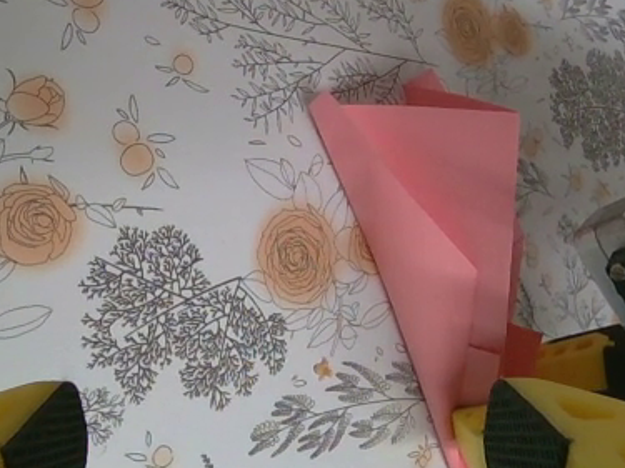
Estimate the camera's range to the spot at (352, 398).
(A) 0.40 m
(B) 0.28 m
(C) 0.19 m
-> (B) 0.28 m
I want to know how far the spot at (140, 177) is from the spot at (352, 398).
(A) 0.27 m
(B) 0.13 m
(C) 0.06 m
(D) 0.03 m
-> (B) 0.13 m
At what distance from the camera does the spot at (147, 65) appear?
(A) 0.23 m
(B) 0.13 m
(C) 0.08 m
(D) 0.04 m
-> (A) 0.23 m
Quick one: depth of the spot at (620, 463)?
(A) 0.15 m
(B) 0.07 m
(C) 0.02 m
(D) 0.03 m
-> (B) 0.07 m
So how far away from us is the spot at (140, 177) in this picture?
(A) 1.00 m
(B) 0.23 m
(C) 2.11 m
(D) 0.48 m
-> (B) 0.23 m
